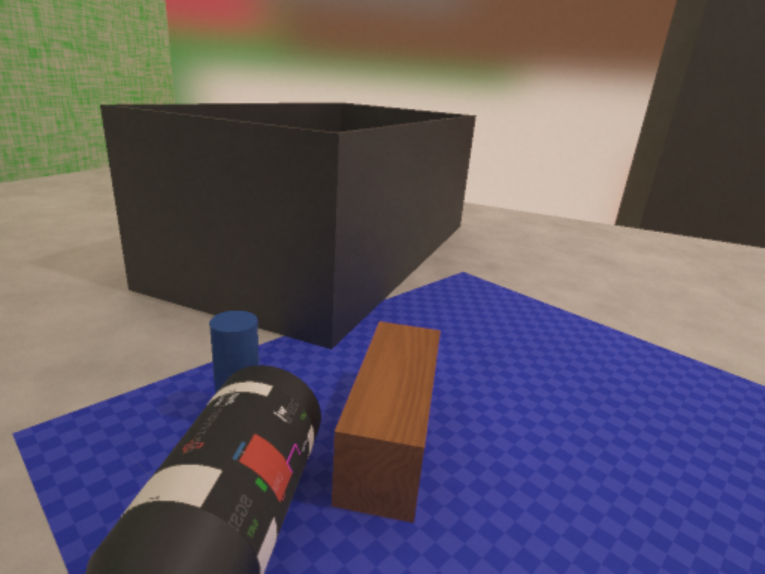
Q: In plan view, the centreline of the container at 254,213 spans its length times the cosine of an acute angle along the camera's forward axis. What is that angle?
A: about 21 degrees
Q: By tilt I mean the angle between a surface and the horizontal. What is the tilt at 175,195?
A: about 90 degrees
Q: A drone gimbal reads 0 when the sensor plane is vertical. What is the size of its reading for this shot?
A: about 23 degrees
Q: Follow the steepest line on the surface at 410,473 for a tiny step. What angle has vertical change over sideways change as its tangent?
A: about 90 degrees
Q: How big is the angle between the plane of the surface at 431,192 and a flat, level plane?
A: about 90 degrees
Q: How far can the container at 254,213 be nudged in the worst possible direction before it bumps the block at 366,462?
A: about 48 millimeters
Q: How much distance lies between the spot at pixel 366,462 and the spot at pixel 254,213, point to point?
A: about 202 millimeters
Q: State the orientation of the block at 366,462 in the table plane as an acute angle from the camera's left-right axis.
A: about 80 degrees
